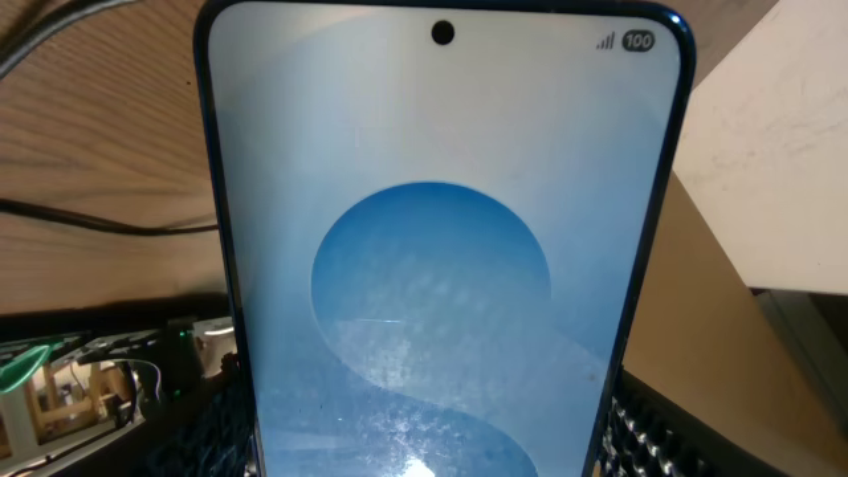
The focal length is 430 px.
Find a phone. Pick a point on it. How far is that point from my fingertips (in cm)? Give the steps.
Where the fingertips would meet: pixel (422, 391), depth ≈ 9.5 cm
Phone: pixel (443, 133), depth ≈ 6.9 cm
Forward = object depth − fingertip depth = 6.9 − 9.5 = -2.6 cm
Right of the fingertips ≈ 0.4 cm
Down from the fingertips ≈ -5.1 cm
Total distance = √(forward² + right² + down²) = √((-2.6)² + 0.4² + (-5.1)²) = 5.7 cm
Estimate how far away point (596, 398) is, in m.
0.087
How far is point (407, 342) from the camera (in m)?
0.083
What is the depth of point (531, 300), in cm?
7.9
